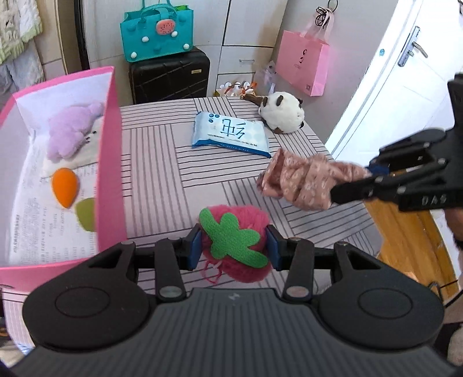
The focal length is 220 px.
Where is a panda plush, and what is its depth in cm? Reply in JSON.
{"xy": [282, 112], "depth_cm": 34.2}
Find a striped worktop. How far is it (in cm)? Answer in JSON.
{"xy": [161, 179], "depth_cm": 28.0}
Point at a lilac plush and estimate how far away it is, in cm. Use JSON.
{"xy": [73, 131], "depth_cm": 23.7}
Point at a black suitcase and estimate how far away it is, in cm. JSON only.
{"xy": [170, 75], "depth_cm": 78.2}
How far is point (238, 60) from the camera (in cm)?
109.0
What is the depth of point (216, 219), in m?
0.144
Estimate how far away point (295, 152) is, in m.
0.358
